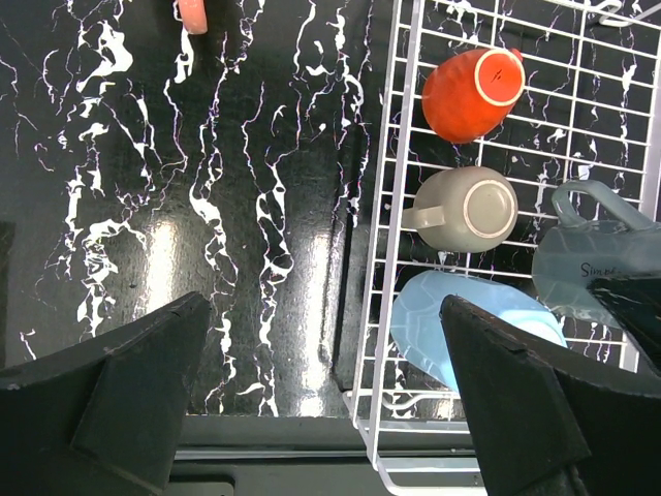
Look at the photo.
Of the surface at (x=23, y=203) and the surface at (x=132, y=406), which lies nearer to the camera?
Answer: the surface at (x=132, y=406)
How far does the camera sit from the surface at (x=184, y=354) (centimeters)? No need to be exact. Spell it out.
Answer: twelve centimetres
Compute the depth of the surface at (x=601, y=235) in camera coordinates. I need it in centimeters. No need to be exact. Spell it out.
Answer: twenty-nine centimetres
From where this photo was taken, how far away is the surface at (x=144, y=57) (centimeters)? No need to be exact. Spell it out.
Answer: thirty-two centimetres
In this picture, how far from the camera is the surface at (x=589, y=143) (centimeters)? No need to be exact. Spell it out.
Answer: forty centimetres
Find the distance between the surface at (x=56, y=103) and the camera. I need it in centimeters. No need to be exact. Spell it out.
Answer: thirty-one centimetres
